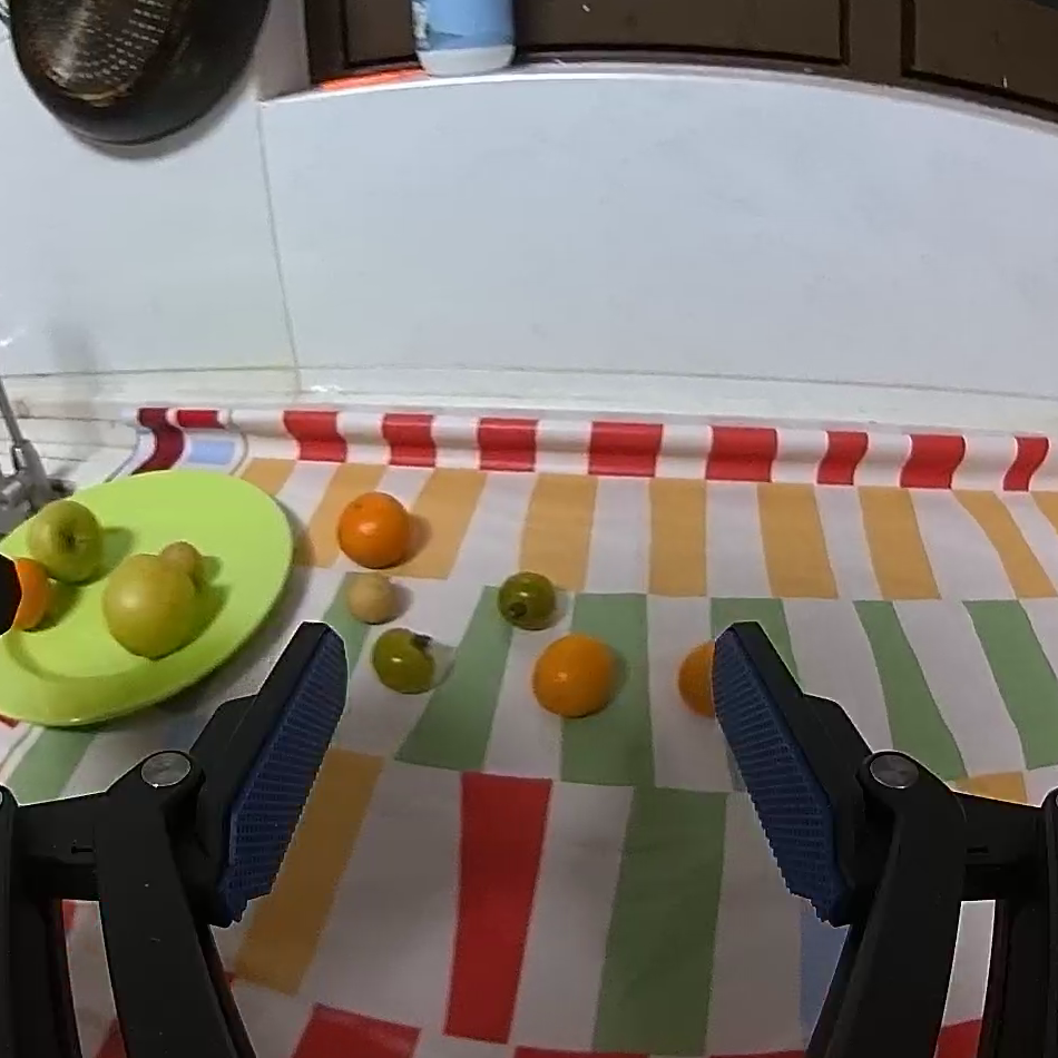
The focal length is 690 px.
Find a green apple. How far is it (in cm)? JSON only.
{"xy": [150, 598], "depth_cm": 28.3}
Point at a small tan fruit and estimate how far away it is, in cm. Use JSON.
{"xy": [373, 598], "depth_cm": 32.2}
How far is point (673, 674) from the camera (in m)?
0.296
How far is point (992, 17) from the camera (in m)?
0.317
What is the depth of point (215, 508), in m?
0.399
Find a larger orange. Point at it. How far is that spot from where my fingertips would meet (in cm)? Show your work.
Where the fingertips would meet: at (535, 636), depth ≈ 12.9 cm
Larger orange: at (373, 523), depth ≈ 35.6 cm
Ahead = object depth - fingertip depth = 35.6 - 12.9 = 22.7 cm
Right of the fingertips ≈ -8.4 cm
Down from the fingertips ≈ 0.4 cm
Distance = sqrt(ahead^2 + right^2 + down^2) = sqrt(22.7^2 + (-8.4)^2 + 0.4^2) = 24.2 cm
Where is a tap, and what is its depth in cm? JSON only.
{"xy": [27, 482], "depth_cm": 42.5}
